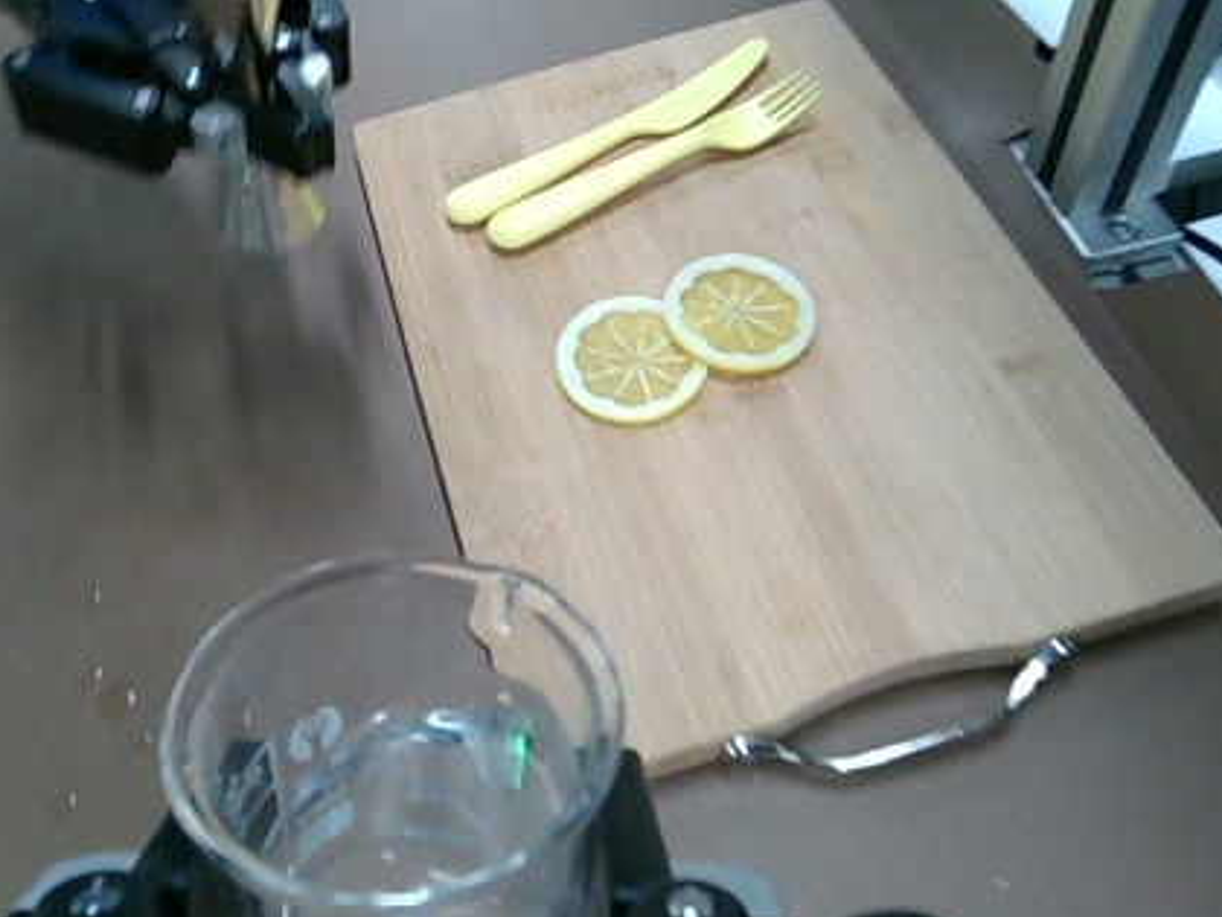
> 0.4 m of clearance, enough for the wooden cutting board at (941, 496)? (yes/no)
Yes.
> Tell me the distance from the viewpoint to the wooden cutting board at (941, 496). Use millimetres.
378
